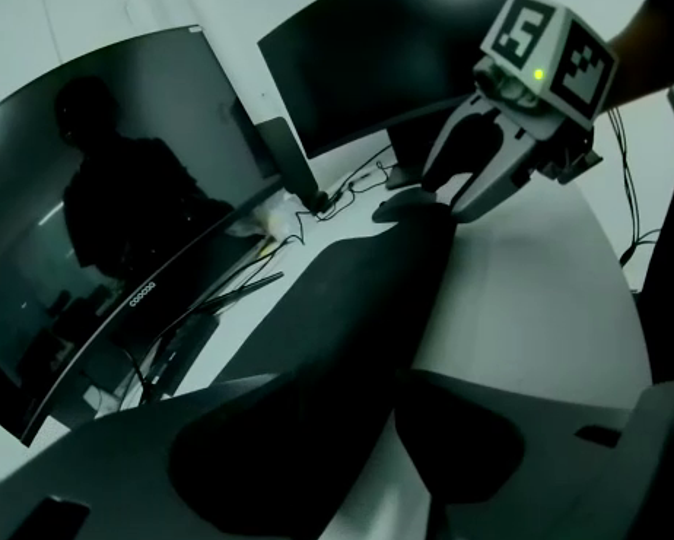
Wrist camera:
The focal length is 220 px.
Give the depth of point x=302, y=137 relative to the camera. 47.4 centimetres
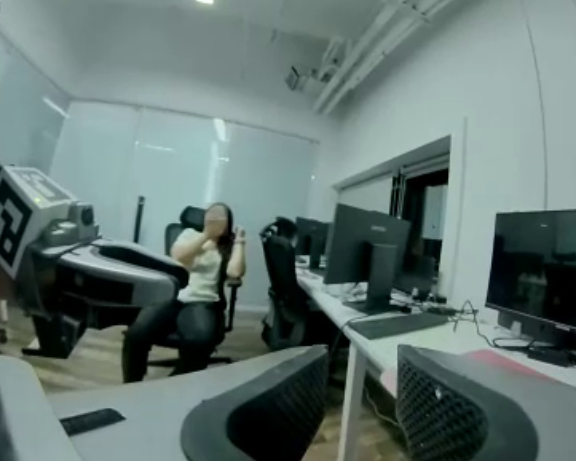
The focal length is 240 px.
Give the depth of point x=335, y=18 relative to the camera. 223.9 centimetres
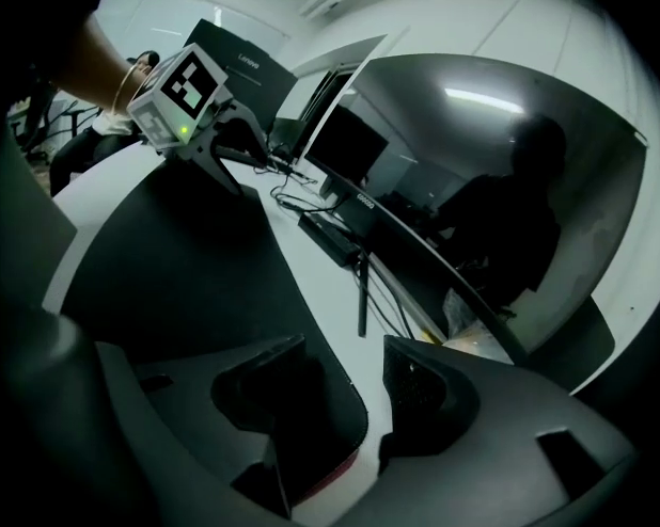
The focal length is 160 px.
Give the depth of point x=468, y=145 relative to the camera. 13.7 centimetres
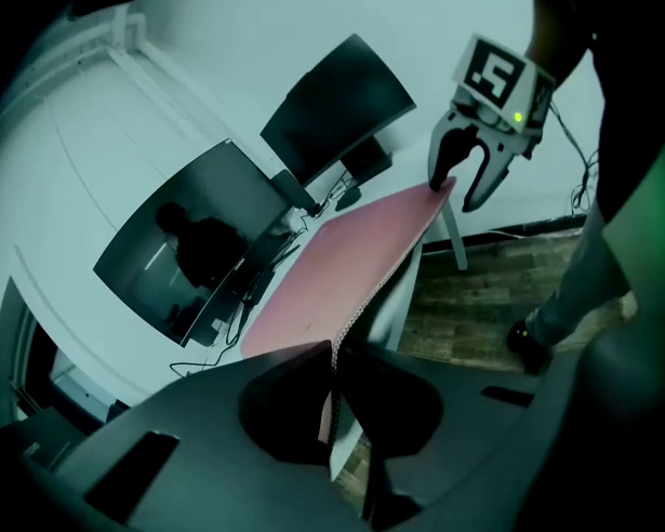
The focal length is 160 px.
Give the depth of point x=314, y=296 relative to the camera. 25.0 centimetres
